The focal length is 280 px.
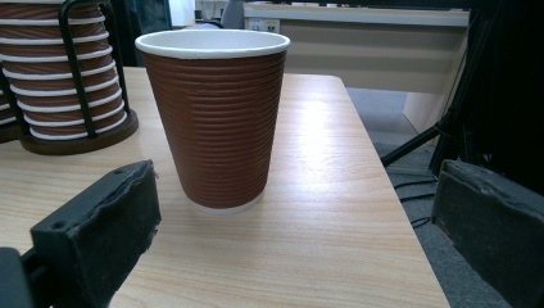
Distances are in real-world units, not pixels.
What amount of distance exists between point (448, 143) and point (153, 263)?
155.6 centimetres

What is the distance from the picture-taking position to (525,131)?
3.840 ft

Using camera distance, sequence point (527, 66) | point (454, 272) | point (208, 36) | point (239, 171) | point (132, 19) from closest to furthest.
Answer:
point (239, 171) < point (208, 36) < point (454, 272) < point (527, 66) < point (132, 19)

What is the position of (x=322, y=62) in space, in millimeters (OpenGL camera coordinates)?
(299, 533, -1624)

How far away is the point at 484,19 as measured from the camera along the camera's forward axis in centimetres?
112.2

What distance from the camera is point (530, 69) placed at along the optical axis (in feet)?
3.559

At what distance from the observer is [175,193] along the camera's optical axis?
21.1cm

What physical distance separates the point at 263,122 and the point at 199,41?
0.088m

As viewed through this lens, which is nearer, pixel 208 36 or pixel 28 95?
pixel 208 36

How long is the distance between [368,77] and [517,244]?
1719mm

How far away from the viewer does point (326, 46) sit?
5.188ft

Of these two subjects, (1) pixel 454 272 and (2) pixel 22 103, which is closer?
(2) pixel 22 103

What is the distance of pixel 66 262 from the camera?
0.055 metres

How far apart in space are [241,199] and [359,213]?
83 mm

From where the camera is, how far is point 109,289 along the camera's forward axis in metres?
0.065

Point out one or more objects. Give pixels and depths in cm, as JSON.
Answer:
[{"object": "cup", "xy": [213, 116], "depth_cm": 14.8}]

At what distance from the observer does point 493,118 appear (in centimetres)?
120.6

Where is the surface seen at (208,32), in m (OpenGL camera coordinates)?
(-0.046, 0.089, -0.204)
